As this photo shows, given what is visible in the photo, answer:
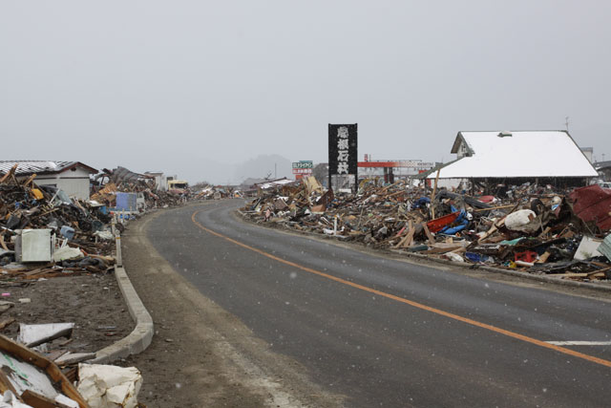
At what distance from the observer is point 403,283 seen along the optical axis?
11.4m

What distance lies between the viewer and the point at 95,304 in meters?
9.23

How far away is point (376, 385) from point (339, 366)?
722mm

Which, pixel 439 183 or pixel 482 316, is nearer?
pixel 482 316

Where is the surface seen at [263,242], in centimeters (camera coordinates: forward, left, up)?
(2084, 171, -157)

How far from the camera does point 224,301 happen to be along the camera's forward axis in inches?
383

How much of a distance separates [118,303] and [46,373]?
5182 mm

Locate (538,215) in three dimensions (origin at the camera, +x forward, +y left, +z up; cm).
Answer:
(1528, -703, -35)

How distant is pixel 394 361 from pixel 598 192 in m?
10.3

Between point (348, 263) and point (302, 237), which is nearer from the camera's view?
point (348, 263)

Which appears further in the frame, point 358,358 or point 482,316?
point 482,316

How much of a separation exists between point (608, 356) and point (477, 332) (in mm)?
1645

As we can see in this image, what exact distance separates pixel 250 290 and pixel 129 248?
9989 mm

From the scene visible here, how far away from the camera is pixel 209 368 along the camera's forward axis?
19.7 ft

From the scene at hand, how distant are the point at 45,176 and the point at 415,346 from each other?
28388mm

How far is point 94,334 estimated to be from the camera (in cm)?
704

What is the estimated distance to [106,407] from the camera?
4211mm

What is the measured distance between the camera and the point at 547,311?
27.7 ft

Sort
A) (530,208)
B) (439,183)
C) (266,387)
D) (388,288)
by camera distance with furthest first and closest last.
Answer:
(439,183), (530,208), (388,288), (266,387)

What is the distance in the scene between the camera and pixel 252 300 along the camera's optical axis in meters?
9.73

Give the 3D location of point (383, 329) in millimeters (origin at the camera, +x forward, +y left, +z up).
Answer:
(7492, -1149, -1847)

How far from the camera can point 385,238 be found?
19703 mm

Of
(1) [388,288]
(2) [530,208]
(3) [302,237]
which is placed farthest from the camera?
(3) [302,237]
